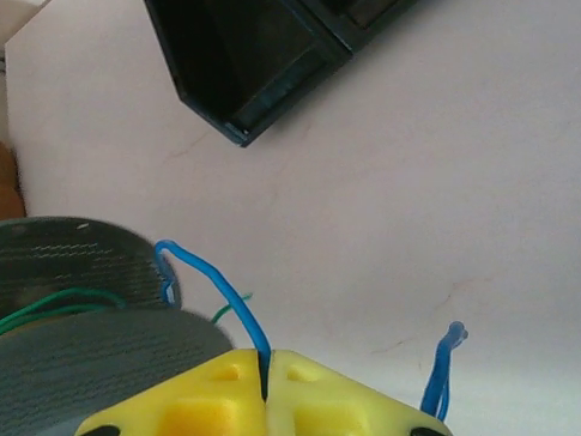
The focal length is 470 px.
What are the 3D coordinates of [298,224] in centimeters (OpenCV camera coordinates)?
(0.6, 0.5, 39.2)

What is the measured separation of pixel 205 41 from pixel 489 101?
0.246m

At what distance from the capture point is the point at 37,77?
686mm

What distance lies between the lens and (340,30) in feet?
1.030

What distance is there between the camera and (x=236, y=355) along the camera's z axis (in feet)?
0.284

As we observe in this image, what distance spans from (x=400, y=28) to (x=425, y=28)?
0.061ft

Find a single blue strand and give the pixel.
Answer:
(240, 307)

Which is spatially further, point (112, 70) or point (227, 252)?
point (112, 70)

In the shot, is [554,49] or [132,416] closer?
[132,416]

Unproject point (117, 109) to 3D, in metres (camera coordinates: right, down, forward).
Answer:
(-0.209, -0.131, 0.553)

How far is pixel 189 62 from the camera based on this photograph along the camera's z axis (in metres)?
0.382

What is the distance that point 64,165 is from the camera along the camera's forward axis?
2.083 ft

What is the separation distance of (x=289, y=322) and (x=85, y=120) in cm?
39.7

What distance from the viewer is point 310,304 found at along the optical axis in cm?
38.6

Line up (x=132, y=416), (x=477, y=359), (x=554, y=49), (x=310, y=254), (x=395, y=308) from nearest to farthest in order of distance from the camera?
(x=132, y=416)
(x=554, y=49)
(x=477, y=359)
(x=395, y=308)
(x=310, y=254)

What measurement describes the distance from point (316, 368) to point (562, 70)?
0.888 ft

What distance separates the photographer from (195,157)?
1.537ft

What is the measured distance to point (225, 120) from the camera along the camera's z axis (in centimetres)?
37.5
